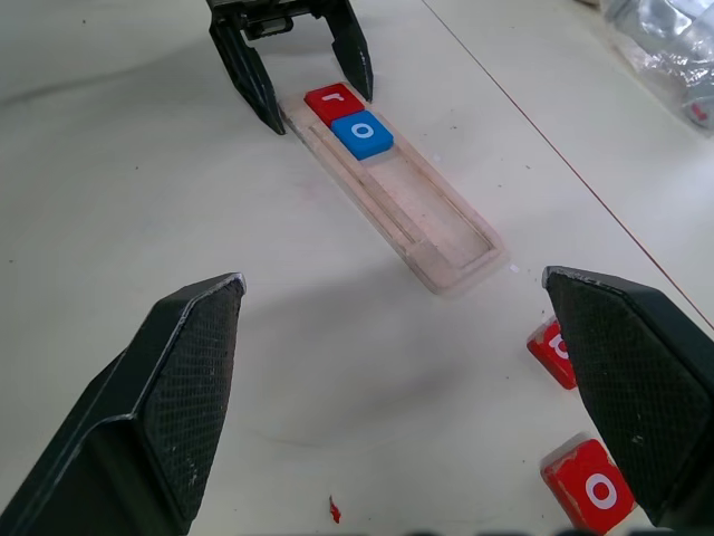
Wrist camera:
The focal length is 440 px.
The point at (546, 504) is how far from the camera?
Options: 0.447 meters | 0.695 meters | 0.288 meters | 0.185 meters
0.185 meters
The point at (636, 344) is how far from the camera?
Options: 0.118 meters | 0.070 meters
0.070 meters
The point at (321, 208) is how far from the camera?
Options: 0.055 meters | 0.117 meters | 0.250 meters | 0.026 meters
0.250 meters
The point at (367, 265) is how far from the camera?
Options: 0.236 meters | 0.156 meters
0.236 meters
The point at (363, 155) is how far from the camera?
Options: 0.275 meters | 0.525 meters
0.275 meters
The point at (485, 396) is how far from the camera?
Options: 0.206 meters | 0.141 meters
0.206 meters
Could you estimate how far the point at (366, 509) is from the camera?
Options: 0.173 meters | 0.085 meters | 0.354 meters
0.173 meters
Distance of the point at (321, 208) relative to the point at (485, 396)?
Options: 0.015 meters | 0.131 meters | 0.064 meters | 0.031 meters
0.131 meters
